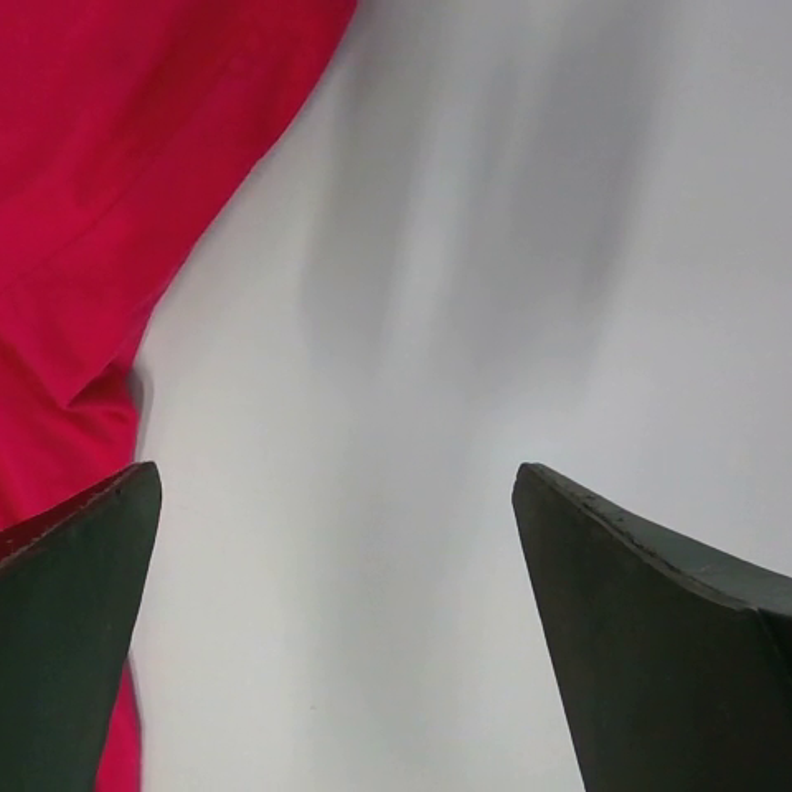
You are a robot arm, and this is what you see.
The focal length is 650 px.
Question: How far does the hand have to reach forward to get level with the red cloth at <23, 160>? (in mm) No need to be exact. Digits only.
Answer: 117

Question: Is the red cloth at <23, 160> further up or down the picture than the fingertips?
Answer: Up

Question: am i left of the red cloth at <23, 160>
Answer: No

